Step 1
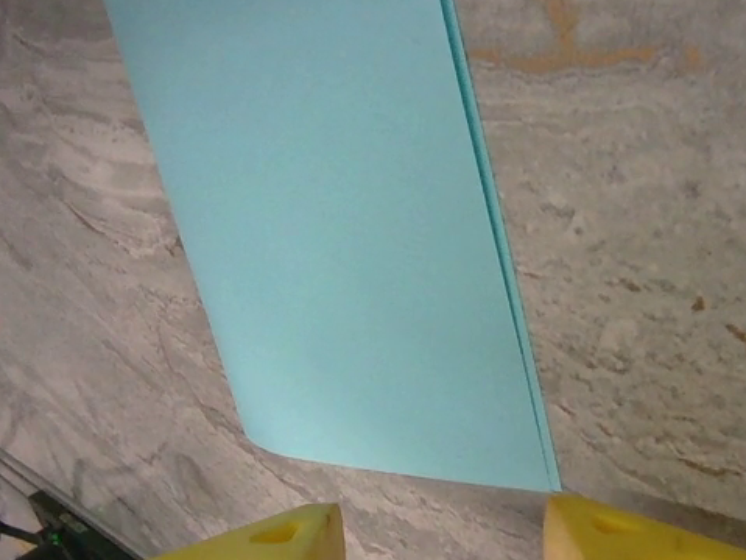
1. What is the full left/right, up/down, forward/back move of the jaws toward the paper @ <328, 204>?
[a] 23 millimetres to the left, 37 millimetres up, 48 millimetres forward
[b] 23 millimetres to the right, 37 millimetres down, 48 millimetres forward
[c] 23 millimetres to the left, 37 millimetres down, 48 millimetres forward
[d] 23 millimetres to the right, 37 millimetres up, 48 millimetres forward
a
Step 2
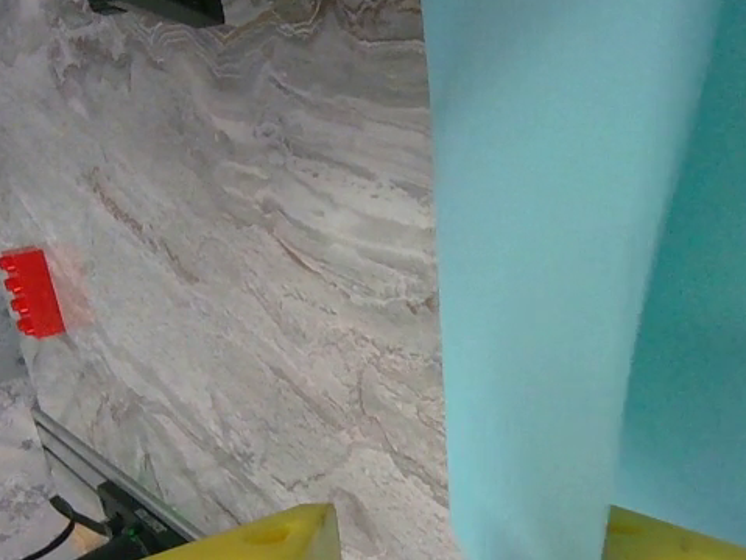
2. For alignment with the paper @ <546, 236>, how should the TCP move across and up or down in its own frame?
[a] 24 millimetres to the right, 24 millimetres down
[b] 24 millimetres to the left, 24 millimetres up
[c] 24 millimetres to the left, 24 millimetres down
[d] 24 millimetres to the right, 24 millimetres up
d
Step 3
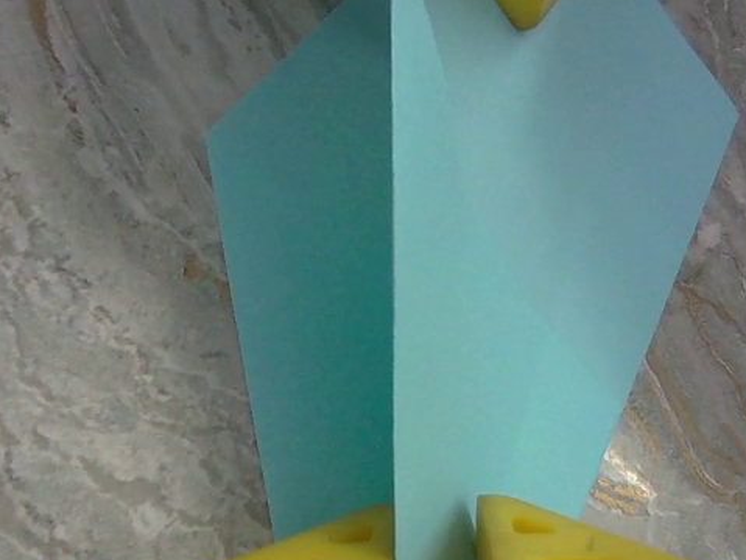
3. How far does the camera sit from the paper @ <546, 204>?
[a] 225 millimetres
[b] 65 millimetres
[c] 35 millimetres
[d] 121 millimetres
d
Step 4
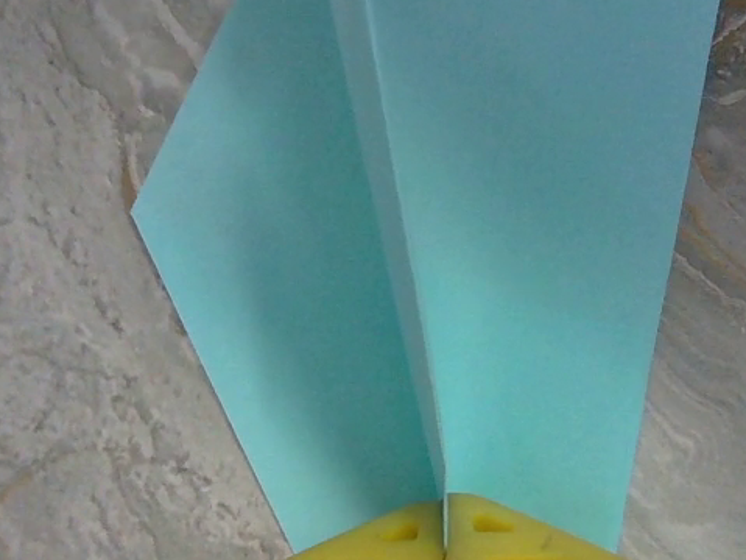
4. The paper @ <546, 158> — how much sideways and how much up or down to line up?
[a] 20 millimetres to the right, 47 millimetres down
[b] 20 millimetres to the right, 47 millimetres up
b
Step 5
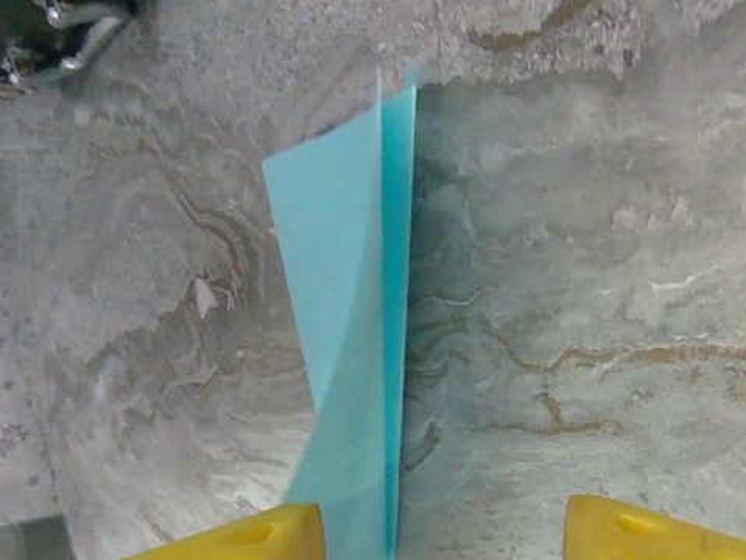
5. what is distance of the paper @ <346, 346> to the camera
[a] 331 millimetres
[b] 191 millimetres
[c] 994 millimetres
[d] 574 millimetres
b
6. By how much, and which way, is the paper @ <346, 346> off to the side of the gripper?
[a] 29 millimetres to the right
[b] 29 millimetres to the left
b
